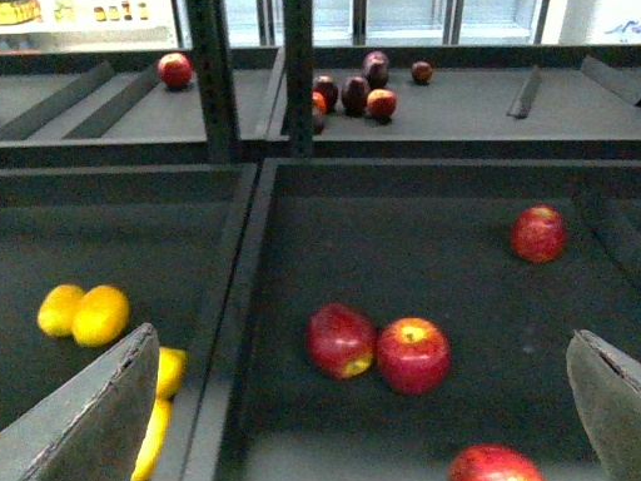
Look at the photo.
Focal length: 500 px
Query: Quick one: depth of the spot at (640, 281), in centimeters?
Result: 71.8
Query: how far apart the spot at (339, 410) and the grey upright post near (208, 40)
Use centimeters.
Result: 59.5
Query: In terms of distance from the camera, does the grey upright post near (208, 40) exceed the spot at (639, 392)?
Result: yes
